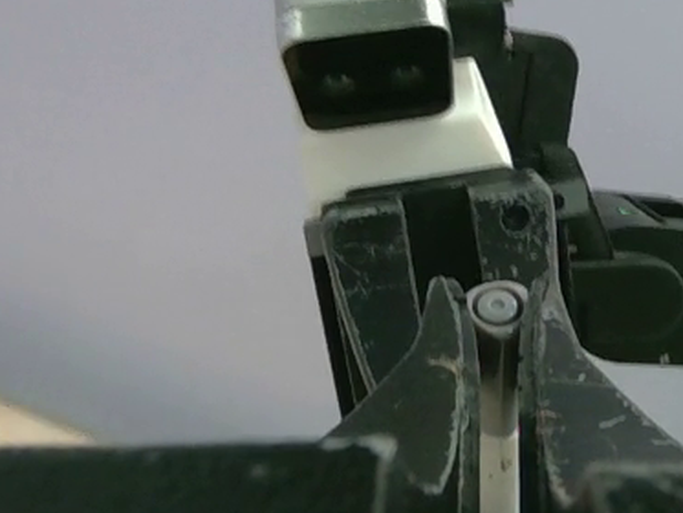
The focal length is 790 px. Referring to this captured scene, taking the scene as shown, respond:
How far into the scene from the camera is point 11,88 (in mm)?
769

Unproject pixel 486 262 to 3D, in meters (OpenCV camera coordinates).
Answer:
(0.037, 0.002, 0.198)

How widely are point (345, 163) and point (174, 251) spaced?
1.851 ft

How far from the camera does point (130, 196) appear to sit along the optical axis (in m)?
0.763

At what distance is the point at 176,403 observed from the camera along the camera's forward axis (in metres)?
0.797

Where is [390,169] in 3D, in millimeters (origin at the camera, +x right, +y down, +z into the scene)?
(14, -24, 217)

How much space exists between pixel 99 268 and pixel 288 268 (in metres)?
0.178

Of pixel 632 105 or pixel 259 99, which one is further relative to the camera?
pixel 259 99

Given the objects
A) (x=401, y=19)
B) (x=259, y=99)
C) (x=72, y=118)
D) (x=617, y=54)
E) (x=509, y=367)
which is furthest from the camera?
(x=72, y=118)

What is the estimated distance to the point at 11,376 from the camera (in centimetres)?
76.1

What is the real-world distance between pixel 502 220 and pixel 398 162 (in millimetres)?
36

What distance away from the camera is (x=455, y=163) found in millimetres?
214

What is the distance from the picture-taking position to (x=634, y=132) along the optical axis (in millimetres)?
626

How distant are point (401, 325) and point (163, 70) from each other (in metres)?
0.580

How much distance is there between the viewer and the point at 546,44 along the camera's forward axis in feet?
0.886

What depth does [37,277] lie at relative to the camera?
2.643 ft

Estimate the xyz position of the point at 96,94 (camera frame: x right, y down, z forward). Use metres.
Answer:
(-0.212, -0.145, 0.749)

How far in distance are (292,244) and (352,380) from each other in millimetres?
524

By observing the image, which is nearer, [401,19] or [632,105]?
[401,19]

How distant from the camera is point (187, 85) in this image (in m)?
0.724

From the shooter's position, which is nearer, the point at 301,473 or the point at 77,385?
the point at 301,473

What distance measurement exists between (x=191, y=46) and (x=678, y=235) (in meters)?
0.551

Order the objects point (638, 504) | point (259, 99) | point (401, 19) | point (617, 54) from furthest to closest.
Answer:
point (259, 99) → point (617, 54) → point (401, 19) → point (638, 504)
